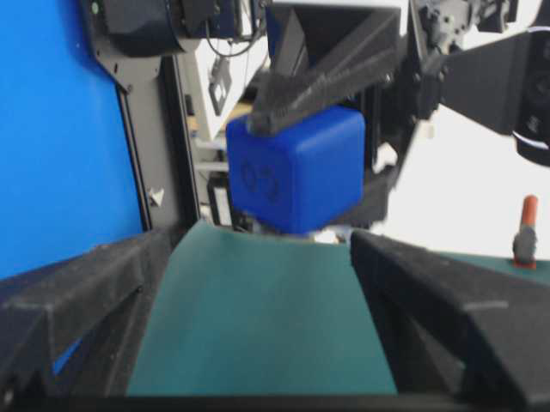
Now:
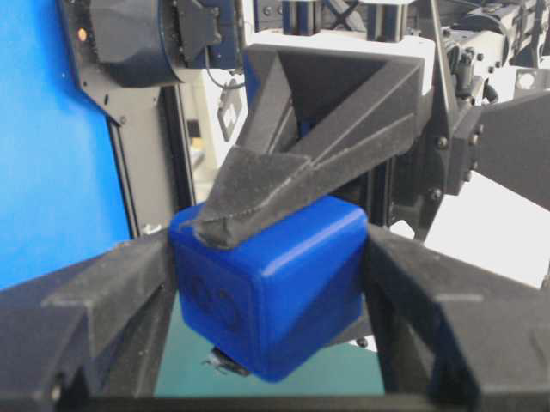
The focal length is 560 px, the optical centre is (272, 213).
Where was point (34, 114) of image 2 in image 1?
[55, 80]
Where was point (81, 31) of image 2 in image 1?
[94, 4]
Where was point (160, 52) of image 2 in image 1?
[165, 24]
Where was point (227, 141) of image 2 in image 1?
[218, 115]
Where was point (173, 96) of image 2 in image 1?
[171, 69]
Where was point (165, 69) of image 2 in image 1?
[170, 40]
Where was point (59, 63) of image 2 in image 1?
[74, 34]
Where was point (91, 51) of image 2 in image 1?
[102, 24]
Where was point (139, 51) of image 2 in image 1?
[146, 23]
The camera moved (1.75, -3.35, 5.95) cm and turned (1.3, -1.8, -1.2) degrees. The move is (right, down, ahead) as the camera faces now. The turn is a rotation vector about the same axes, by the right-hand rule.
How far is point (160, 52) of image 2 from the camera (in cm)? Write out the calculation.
In image 1: (165, 24)
Lens distortion: small
With the camera's turn undone = (165, 24) rotated by (-1.3, 1.8, 1.2) degrees = (188, 37)
Disparity in x = 188 - 160 = 28 px
Pixels from centre = 188 - 272 = -84 px
Depth = (focal length * move right - pixels from centre * move ahead) / disparity = (560 * 1.75 - (-84) * 5.95) / 28 = (980 - (-499.8)) / 28 = 1479.8 / 28 = 52.9 cm
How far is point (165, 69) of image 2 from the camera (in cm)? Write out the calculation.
In image 1: (170, 40)
Lens distortion: small
With the camera's turn undone = (170, 40) rotated by (-1.3, 1.8, 1.2) degrees = (192, 53)
Disparity in x = 192 - 165 = 27 px
Pixels from centre = 192 - 272 = -80 px
Depth = (focal length * move right - pixels from centre * move ahead) / disparity = (560 * 1.75 - (-80) * 5.95) / 27 = (980 - (-476)) / 27 = 1456 / 27 = 53.9 cm
